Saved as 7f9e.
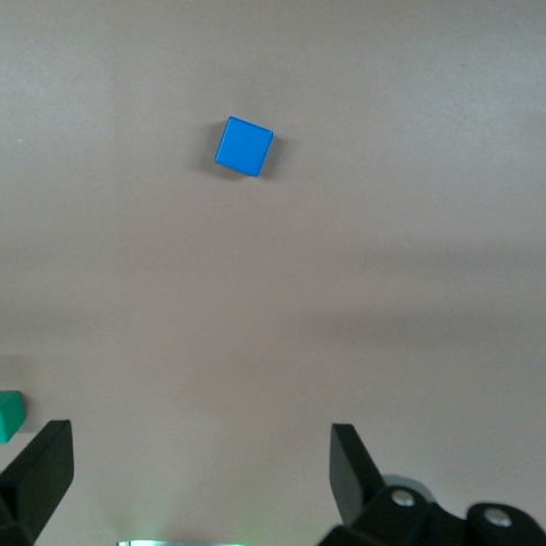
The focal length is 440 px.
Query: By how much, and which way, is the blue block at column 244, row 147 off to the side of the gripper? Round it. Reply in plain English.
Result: Roughly 2cm right.
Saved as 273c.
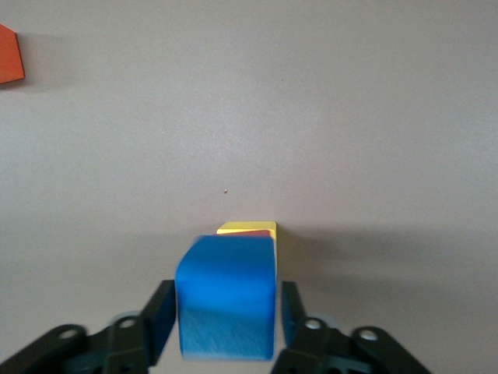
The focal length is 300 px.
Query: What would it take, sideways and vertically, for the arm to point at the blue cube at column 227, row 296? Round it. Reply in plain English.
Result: Move 0cm left and 1cm up to align with the blue cube at column 227, row 296.
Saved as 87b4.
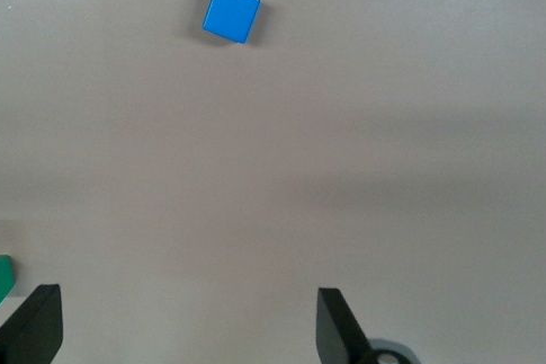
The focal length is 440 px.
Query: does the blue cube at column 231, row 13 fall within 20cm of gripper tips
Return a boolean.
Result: false
